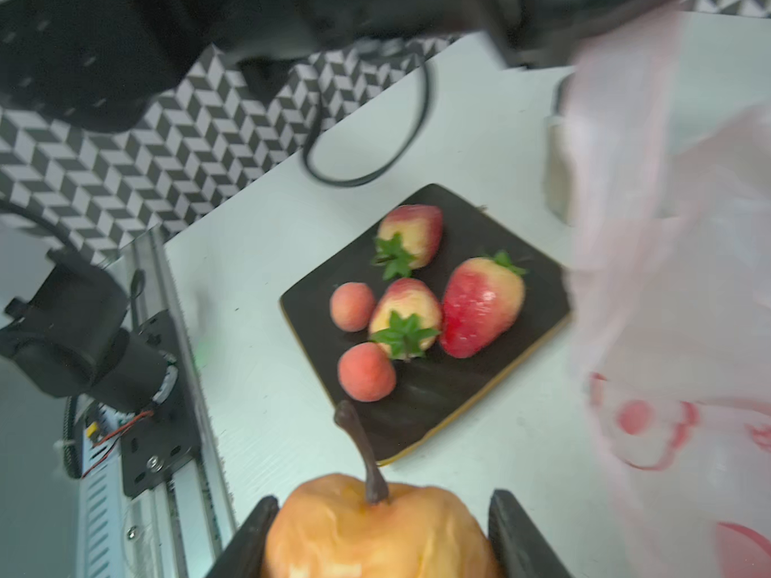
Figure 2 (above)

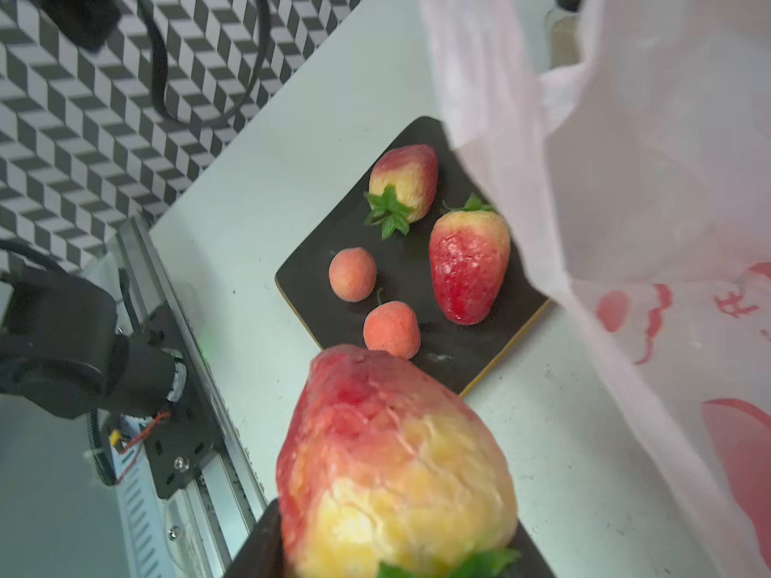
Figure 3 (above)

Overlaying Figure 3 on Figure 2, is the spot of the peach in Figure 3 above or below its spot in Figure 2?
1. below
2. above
2
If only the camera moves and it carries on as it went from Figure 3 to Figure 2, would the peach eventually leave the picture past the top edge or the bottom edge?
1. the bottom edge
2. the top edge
1
